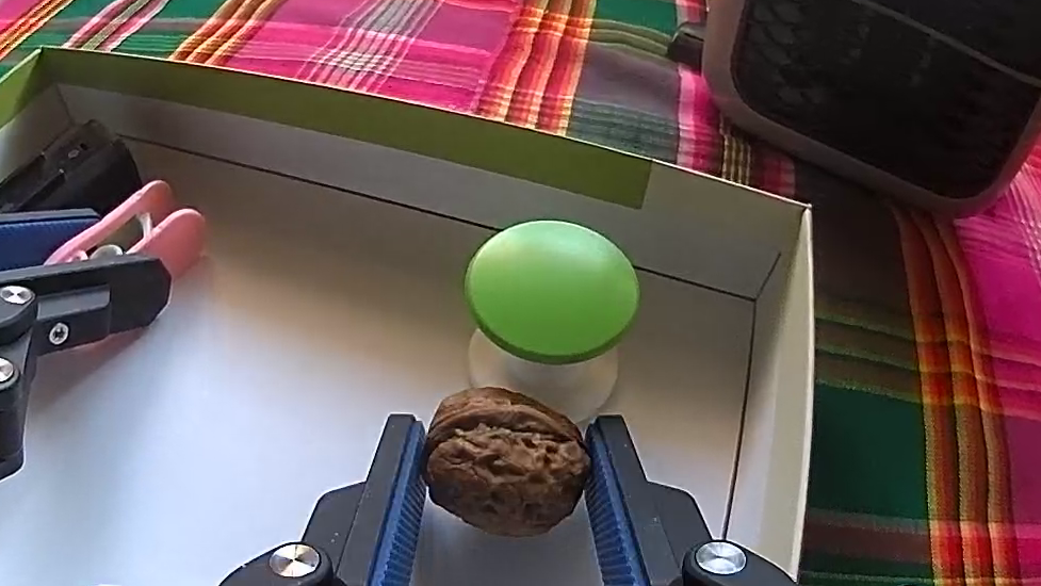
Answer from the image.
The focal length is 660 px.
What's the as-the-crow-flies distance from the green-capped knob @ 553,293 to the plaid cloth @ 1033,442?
148 millimeters
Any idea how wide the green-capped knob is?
32 millimeters
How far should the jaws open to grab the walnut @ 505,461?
29 millimeters
